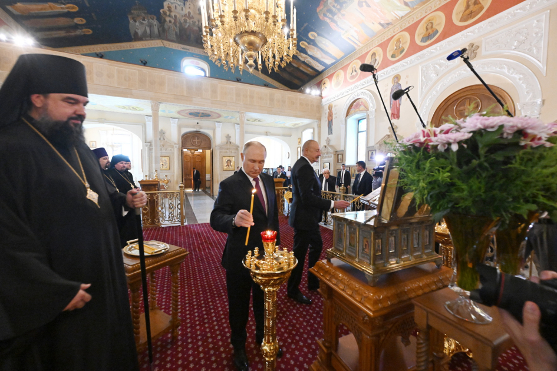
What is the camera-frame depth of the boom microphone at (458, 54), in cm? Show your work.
Edges: (446, 59), (467, 49)
Physical size across the line of sight ≈ 15.3 cm
Size in pixels = sqrt((467 - 446)^2 + (59 - 49)^2) = 23 px
Focal length ≈ 240 px
Distance from the camera = focal length * physical size / size in pixels = 240 * 15.3 / 23 = 159.7 cm
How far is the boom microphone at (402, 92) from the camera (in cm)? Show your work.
Edges: (392, 98), (413, 86)
Physical size across the line of sight ≈ 18.9 cm
Size in pixels = sqrt((413 - 392)^2 + (98 - 86)^2) = 24 px
Distance from the camera = focal length * physical size / size in pixels = 240 * 18.9 / 24 = 189.0 cm
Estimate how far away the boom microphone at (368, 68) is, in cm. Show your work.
Edges: (359, 67), (376, 69)
Physical size across the line of sight ≈ 13.7 cm
Size in pixels = sqrt((376 - 359)^2 + (69 - 67)^2) = 17 px
Distance from the camera = focal length * physical size / size in pixels = 240 * 13.7 / 17 = 193.4 cm
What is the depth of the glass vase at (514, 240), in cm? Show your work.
Edges: (531, 211), (510, 274)
Physical size across the line of sight ≈ 28.2 cm
Size in pixels = sqrt((531 - 510)^2 + (274 - 211)^2) = 66 px
Distance from the camera = focal length * physical size / size in pixels = 240 * 28.2 / 66 = 102.5 cm
